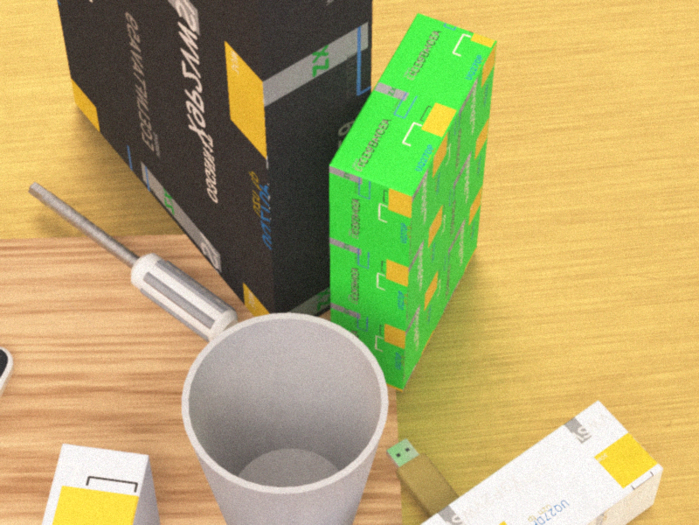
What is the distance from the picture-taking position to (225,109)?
90.4 centimetres

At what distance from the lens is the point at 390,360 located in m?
0.988

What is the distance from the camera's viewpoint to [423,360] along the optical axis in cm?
102.0

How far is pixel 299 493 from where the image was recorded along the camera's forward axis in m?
0.866

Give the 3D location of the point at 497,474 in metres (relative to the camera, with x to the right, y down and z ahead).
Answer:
(0.068, 0.098, 0.941)

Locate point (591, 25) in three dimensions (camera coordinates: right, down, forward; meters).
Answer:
(0.135, -0.132, 1.140)

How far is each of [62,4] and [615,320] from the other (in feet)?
1.059

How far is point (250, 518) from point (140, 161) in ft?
0.776

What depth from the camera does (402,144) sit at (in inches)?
34.73

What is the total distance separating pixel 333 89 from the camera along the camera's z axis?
887mm

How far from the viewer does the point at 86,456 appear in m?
0.890

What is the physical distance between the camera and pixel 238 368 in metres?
0.928

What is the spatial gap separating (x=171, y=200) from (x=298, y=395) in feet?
0.490

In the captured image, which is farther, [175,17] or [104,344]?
[104,344]

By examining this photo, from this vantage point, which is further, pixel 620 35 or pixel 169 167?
pixel 620 35

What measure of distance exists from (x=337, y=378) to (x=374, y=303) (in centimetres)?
4.3

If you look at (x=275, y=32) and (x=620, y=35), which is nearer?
(x=275, y=32)

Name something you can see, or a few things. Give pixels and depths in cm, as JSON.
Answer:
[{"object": "screwdriver", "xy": [154, 276], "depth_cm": 102.2}, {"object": "box", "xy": [411, 192], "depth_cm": 86.8}]
